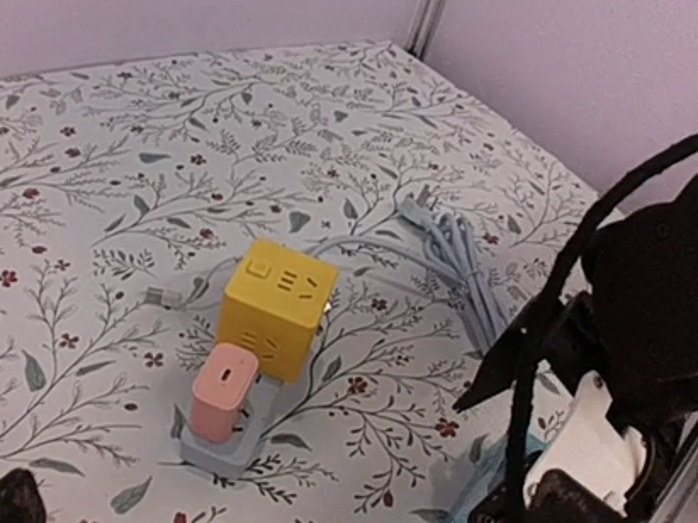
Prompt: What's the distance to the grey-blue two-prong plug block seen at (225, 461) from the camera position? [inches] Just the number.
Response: 12.4

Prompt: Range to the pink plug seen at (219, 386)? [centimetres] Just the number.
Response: 30.5

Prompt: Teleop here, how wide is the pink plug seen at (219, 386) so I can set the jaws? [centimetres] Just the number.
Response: 2.9

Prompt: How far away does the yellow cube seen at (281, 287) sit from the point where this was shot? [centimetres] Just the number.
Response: 34.9

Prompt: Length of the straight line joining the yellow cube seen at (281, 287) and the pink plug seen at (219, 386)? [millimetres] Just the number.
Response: 74

